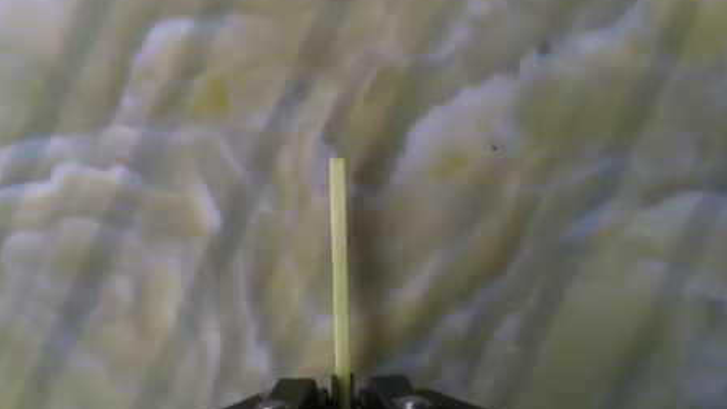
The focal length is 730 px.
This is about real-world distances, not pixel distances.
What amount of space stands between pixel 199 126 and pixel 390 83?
72mm

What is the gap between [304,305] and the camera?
0.897 feet

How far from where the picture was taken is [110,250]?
10.69 inches

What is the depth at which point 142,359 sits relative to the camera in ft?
0.90

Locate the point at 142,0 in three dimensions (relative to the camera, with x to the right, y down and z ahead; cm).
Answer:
(-8.0, -7.4, 26.6)

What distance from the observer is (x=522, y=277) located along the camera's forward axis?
0.28 metres

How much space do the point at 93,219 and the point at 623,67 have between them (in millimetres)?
202

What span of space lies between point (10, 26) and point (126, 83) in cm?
4.6

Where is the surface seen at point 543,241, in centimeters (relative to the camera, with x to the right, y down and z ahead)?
(6.7, 1.4, 27.4)

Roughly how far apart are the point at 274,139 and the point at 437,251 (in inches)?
2.88

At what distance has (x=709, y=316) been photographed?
277mm

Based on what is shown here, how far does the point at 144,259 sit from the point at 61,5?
97 mm

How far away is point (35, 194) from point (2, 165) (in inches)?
0.63

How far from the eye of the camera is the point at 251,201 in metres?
0.27

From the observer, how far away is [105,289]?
0.27 metres

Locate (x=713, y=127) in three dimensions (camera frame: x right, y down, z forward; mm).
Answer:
(129, -28, 273)

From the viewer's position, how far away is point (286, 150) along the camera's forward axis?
27.0cm

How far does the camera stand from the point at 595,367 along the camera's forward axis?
277 millimetres
